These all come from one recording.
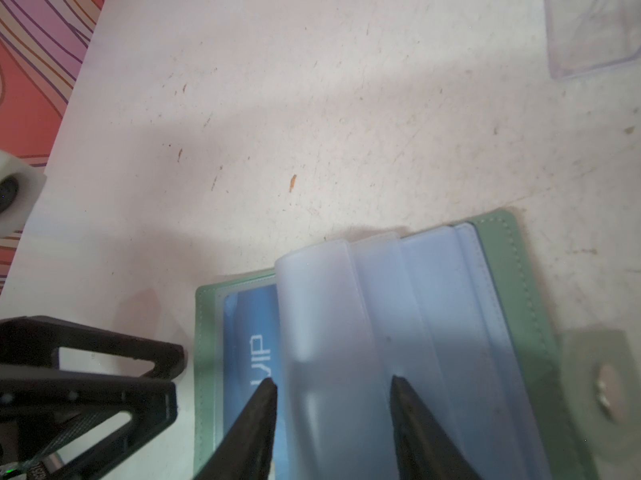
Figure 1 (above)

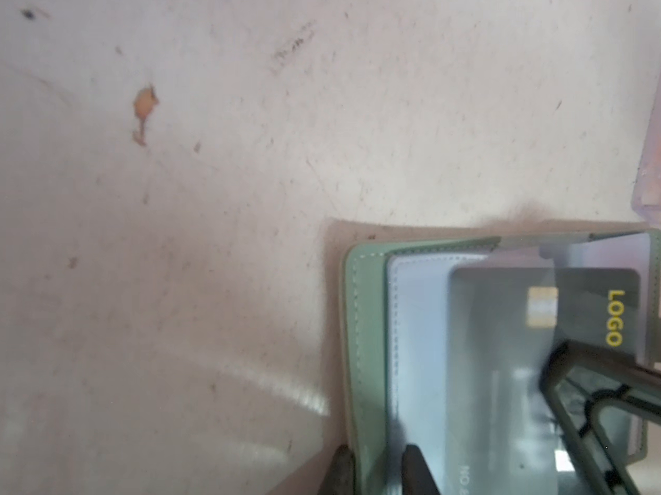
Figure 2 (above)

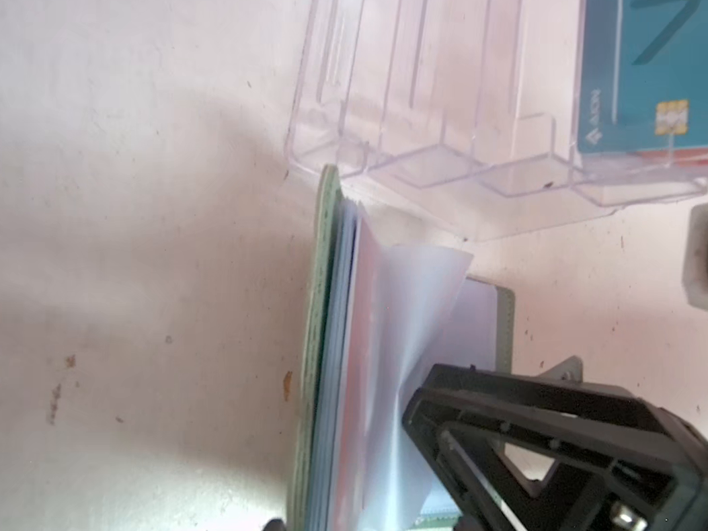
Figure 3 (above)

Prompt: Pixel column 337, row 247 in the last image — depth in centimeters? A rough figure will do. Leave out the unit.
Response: 12

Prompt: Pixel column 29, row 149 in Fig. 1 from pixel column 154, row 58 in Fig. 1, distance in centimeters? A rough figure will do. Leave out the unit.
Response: 29

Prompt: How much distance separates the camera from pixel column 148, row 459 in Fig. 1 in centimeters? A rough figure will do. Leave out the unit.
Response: 17

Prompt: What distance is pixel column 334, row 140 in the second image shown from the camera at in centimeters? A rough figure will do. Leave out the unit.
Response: 9

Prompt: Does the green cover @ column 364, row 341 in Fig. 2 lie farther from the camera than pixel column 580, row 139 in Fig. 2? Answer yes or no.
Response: No.

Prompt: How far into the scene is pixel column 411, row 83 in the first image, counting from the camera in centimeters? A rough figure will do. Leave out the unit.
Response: 13

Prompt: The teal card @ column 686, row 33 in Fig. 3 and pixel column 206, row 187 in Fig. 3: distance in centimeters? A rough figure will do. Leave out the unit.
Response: 16

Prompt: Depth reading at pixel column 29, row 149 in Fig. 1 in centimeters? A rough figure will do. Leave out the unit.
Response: 41

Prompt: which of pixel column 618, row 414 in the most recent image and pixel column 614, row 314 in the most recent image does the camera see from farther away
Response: pixel column 614, row 314 in the most recent image

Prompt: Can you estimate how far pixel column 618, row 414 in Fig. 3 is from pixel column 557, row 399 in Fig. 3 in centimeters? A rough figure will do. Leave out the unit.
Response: 2

